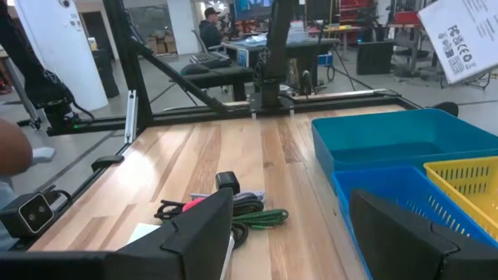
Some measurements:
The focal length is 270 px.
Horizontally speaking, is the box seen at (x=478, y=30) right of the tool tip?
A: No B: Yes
B
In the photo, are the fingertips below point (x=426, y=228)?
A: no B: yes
A
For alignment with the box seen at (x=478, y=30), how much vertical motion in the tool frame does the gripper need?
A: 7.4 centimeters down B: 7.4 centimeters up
B
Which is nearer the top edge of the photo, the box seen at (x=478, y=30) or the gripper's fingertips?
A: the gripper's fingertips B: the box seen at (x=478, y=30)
B
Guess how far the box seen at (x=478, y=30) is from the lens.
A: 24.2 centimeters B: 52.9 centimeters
A
